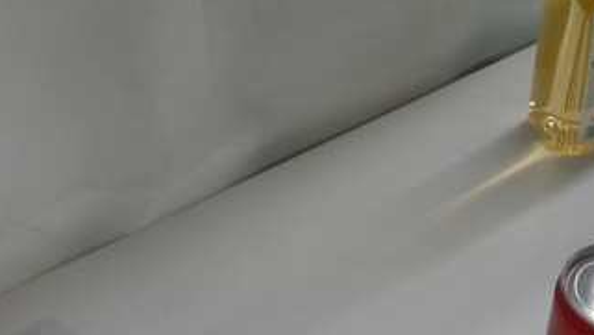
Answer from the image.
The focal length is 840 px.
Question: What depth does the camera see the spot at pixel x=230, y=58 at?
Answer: The camera is 0.547 metres from the spot at pixel x=230, y=58.

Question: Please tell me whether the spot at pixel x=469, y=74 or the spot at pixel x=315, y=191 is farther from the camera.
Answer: The spot at pixel x=469, y=74 is the more distant one.

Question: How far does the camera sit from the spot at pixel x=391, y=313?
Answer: Around 0.508 metres.

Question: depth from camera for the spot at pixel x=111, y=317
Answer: About 0.536 metres.

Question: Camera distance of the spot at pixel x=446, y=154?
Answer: Approximately 0.602 metres.

